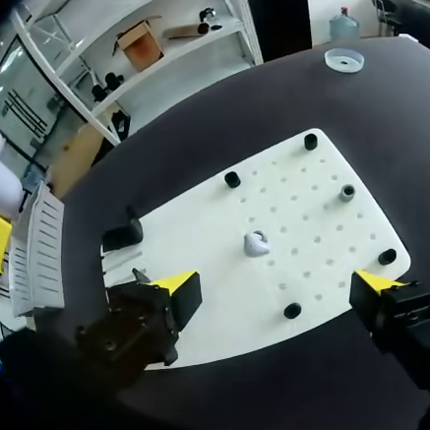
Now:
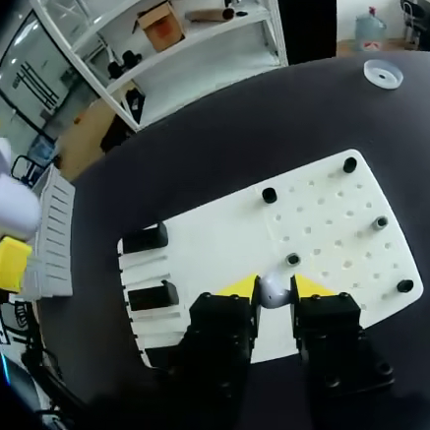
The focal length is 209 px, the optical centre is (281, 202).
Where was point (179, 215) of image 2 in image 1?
[153, 211]
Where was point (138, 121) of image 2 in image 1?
[123, 140]
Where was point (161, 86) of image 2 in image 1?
[145, 105]
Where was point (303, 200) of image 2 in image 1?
[266, 180]
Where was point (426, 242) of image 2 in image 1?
[405, 210]
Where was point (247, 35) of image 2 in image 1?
[224, 48]
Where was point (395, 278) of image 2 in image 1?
[374, 250]
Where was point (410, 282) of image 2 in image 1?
[393, 252]
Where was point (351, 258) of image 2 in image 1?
[321, 232]
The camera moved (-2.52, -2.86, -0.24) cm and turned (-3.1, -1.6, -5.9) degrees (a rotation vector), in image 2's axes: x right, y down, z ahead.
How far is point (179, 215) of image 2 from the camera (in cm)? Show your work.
Same point in image 1: (153, 211)
Lens distortion: too large to triangulate
Depth: about 19.7 cm
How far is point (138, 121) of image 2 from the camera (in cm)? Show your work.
Same point in image 1: (123, 140)
Lens distortion: too large to triangulate
Depth: about 118.8 cm
